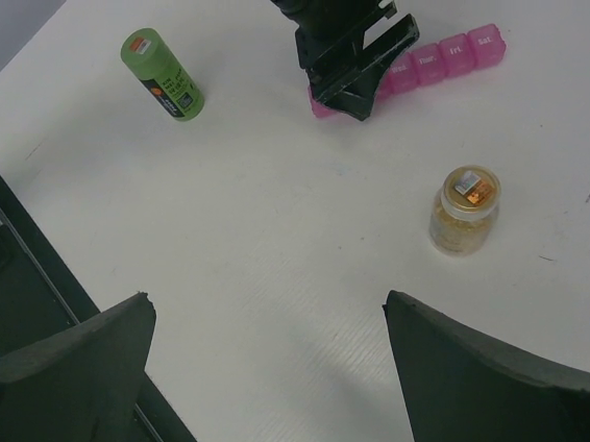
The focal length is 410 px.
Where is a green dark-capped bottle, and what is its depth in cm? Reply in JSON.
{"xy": [161, 75], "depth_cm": 45.1}
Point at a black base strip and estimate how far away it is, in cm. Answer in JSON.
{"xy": [1, 281], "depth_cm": 53.4}
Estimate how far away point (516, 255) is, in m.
0.359
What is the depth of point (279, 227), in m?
0.439
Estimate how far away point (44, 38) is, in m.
0.683
